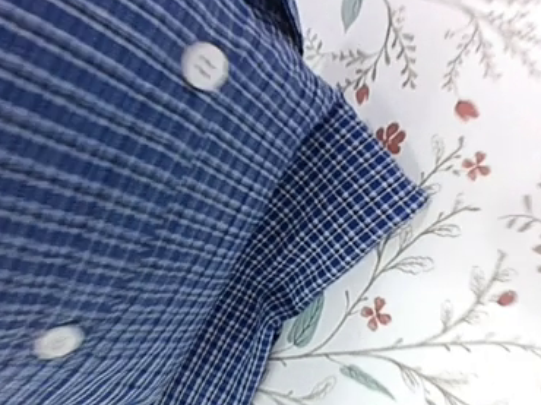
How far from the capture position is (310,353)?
0.737 feet

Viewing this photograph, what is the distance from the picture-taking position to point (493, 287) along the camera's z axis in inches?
7.07

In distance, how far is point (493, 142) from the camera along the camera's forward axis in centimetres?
19.4

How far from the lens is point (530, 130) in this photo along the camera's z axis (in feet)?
0.604

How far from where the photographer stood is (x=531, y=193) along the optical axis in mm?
178

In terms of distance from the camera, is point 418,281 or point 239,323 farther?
point 239,323

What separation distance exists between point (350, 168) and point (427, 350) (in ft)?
0.264

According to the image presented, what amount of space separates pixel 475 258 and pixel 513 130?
0.055 meters

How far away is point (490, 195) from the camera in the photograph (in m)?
0.190

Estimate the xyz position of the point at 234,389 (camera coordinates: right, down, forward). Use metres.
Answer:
(-0.016, 0.088, 0.224)

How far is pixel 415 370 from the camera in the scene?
19.0cm

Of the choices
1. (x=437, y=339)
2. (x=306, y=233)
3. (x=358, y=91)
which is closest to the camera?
(x=437, y=339)

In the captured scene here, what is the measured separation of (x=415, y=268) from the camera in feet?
0.668

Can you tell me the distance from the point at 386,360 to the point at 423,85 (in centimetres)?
12.4

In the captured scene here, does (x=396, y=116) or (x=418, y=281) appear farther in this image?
(x=396, y=116)

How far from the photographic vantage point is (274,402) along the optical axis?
23.0 cm

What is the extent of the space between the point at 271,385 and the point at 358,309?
60 millimetres

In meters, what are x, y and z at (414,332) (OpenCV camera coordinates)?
(0.060, 0.053, 0.196)

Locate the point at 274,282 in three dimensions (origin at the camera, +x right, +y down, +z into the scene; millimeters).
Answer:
(2, 36, 221)

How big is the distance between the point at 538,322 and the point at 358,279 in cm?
8.2

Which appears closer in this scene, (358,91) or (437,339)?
(437,339)

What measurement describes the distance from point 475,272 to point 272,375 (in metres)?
0.110

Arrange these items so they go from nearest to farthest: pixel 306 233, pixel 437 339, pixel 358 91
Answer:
pixel 437 339, pixel 306 233, pixel 358 91
